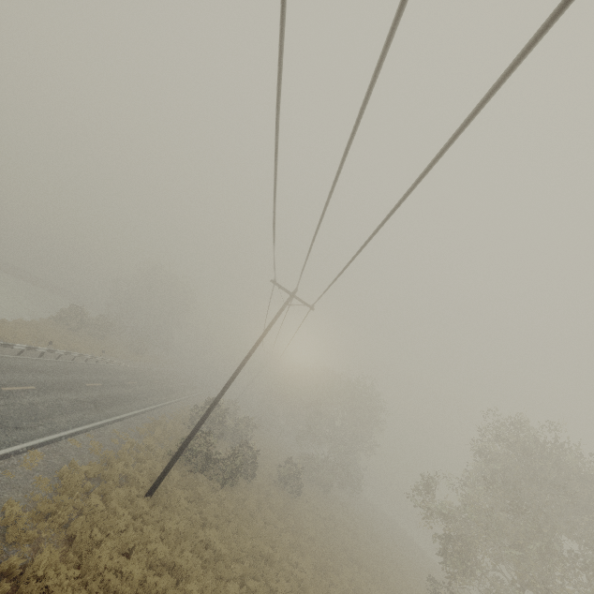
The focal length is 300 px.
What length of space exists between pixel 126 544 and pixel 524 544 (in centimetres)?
1854

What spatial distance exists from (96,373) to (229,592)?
69.0 ft

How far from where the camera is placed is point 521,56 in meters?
2.73

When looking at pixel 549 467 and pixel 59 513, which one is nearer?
pixel 59 513

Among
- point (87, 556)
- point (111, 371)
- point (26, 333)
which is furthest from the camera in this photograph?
point (111, 371)

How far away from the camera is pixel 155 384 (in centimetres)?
3472

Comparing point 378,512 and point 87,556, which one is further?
point 378,512

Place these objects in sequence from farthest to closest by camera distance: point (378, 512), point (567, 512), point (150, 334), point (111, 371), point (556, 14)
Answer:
point (150, 334)
point (378, 512)
point (111, 371)
point (567, 512)
point (556, 14)

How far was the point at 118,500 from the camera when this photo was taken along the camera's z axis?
1219cm

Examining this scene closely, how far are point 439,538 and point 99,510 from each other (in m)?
17.5

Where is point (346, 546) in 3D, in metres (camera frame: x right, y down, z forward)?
(3.74, 19.07, 22.74)

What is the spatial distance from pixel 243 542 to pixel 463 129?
18265 mm

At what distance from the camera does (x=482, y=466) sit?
20126 millimetres

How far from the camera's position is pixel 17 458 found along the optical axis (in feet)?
36.3

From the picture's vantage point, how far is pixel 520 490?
598 inches

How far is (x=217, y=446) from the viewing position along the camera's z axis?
2783cm

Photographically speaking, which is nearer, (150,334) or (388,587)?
(388,587)

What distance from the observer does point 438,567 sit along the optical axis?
34.9 m
